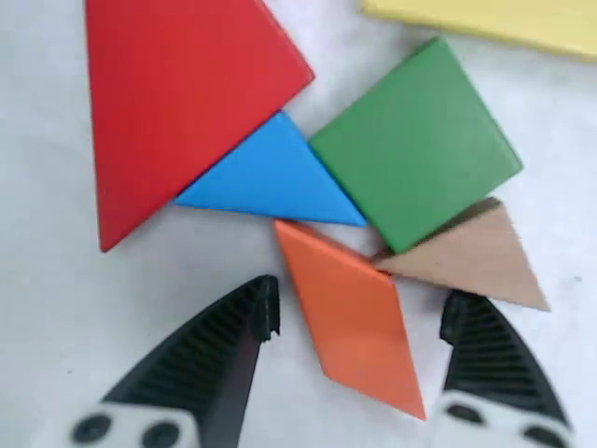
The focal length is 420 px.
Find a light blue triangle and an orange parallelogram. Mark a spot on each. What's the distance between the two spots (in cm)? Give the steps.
Light blue triangle: at (272, 179), depth ≈ 9.0 cm
Orange parallelogram: at (354, 322), depth ≈ 10.6 cm
Gap in the image plane ≈ 3.9 cm
Depth gap = 10.6 − 9.0 = 1.6 cm
Total distance = √(gap in the image plane² + depth gap²) = √(3.9² + 1.6²) = 4.2 cm
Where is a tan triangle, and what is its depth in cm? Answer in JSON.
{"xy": [478, 259], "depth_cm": 9.5}
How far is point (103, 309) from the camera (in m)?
0.115
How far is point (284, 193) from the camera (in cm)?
9.1
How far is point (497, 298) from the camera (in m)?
0.099
